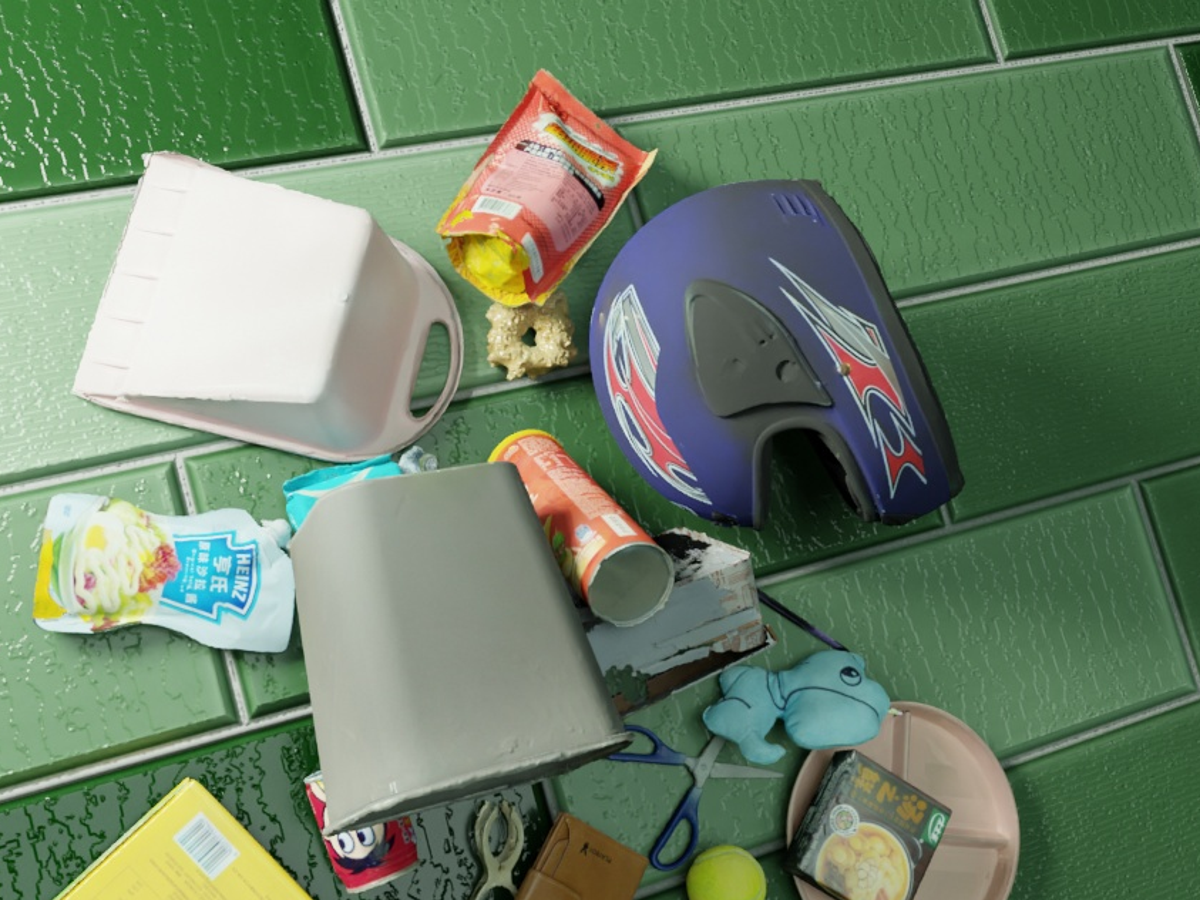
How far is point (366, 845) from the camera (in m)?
0.97
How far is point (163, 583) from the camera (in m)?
0.99
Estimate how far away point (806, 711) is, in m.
1.09
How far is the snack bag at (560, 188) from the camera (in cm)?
110.8
